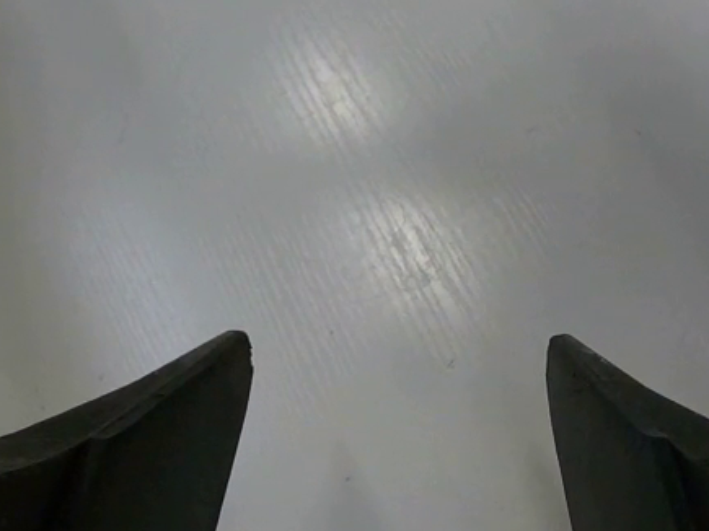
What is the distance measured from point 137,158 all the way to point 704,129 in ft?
0.838

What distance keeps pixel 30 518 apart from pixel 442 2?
0.927ft

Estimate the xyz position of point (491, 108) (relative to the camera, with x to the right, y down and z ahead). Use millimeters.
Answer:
(62, -71, 283)

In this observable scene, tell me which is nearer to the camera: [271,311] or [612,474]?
[612,474]

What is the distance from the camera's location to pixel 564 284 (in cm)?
26.1

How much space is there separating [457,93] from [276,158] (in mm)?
87

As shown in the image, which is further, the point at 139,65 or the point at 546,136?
the point at 139,65

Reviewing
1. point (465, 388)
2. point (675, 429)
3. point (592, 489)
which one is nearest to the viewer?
point (675, 429)

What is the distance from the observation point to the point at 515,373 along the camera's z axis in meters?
0.257

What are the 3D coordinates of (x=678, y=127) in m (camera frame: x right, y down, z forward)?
(0.143, -0.061, 0.267)

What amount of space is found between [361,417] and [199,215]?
0.376ft

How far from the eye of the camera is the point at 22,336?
0.965 feet

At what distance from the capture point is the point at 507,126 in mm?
280

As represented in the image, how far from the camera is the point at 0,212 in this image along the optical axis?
30.9 centimetres

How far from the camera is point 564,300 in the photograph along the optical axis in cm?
26.0

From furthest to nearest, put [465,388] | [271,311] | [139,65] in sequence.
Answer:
[139,65] > [271,311] > [465,388]

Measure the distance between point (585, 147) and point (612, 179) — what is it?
0.019 meters

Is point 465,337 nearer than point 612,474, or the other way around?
point 612,474

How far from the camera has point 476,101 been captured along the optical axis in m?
0.284

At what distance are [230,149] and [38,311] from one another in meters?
0.111

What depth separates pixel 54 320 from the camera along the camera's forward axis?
29.3 centimetres

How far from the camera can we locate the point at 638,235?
0.260 meters

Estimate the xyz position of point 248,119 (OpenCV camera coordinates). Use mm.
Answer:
(-48, -67, 300)
